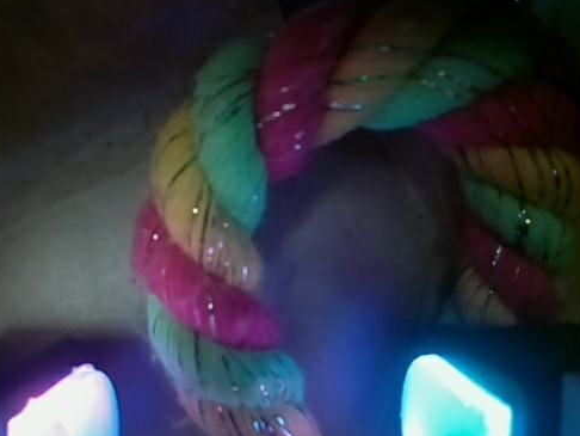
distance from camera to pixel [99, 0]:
7.3 centimetres.
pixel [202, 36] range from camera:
7.9 centimetres.
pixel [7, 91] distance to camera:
7.1 centimetres.
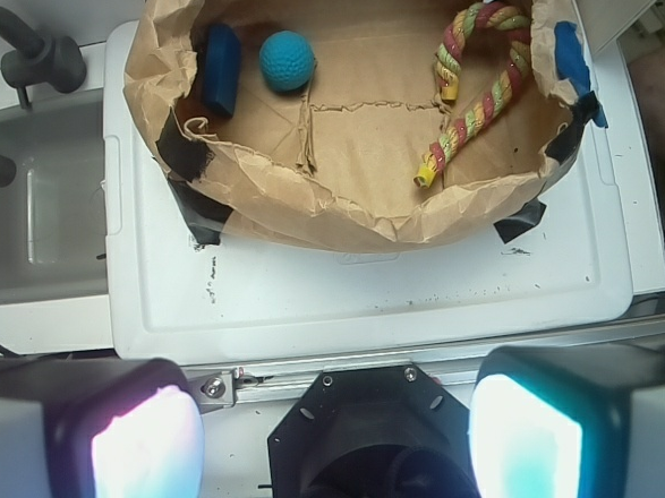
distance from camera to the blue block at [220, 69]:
26.9 centimetres.
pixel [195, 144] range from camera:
16.6 centimetres.
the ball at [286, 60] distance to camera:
26.2 centimetres.
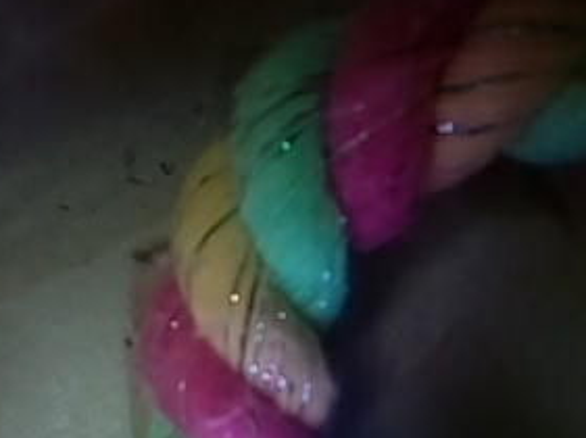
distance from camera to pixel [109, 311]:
6.9 centimetres.
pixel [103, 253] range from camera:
7.0 centimetres.
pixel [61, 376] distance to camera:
6.7 centimetres.
